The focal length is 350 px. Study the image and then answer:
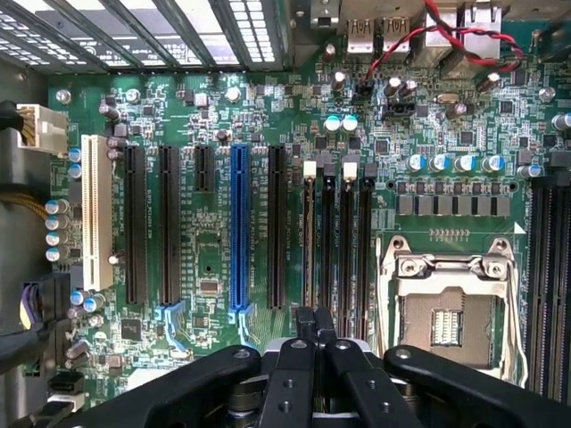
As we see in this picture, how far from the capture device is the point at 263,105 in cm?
19.8

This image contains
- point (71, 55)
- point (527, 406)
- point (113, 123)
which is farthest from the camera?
point (113, 123)

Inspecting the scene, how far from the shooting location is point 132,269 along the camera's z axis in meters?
0.198

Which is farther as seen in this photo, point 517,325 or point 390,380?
point 517,325

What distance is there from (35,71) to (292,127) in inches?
5.94

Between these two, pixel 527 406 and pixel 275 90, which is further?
pixel 275 90

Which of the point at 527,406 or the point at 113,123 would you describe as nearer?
the point at 527,406

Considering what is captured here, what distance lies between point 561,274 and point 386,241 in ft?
0.313

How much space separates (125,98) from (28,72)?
5.5 centimetres

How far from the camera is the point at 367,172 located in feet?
0.577

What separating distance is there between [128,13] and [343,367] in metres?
0.152

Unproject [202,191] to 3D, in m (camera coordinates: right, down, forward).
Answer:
(-0.046, -0.015, 0.194)

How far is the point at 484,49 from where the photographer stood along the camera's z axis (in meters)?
0.161

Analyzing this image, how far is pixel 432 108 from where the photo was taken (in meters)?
0.192

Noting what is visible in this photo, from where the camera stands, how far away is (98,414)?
74 mm

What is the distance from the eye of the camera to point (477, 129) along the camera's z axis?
0.191 meters

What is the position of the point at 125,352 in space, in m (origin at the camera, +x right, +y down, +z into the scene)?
(-0.096, 0.081, 0.209)

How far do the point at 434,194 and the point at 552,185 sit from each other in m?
0.056

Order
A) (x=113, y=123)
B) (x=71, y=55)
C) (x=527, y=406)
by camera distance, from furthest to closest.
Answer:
(x=113, y=123) → (x=71, y=55) → (x=527, y=406)

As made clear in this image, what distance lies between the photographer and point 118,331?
0.208 m

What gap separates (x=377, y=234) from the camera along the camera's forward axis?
0.643 ft

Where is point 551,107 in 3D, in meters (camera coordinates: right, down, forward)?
(0.145, -0.060, 0.188)

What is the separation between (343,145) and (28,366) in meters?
0.202
